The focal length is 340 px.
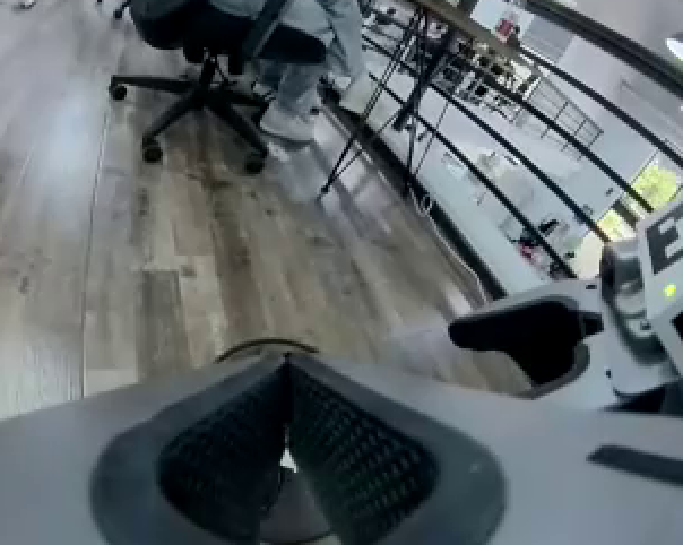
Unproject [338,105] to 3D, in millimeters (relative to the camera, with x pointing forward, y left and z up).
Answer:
(1917, -4, 1013)

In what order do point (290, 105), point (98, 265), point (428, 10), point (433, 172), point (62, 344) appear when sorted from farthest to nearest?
point (433, 172), point (290, 105), point (428, 10), point (98, 265), point (62, 344)

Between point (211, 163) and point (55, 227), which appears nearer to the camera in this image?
point (55, 227)

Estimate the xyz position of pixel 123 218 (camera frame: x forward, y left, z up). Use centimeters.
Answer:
(70.4, 51.9, 11.1)

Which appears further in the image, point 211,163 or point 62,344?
point 211,163

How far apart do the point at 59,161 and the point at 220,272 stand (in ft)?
1.778

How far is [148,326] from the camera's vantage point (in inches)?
23.96

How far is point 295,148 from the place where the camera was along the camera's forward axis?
51.91 inches

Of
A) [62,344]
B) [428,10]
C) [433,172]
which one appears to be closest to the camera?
[62,344]

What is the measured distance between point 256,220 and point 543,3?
138.8 cm

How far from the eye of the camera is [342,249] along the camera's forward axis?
1.061m

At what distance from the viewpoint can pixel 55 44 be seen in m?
0.937

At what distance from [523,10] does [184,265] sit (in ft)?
4.721

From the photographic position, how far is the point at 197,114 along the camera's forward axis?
3.705 feet

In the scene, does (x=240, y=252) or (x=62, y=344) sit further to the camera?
(x=240, y=252)

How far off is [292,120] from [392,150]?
1.902ft

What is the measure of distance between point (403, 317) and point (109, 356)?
753mm

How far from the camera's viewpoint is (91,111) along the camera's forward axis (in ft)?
2.754

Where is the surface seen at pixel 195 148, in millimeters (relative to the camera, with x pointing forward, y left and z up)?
(1002, 481, 403)

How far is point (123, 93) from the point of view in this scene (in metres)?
0.938

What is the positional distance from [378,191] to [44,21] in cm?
190.4

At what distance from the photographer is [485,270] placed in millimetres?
1321

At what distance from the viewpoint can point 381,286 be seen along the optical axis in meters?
1.044
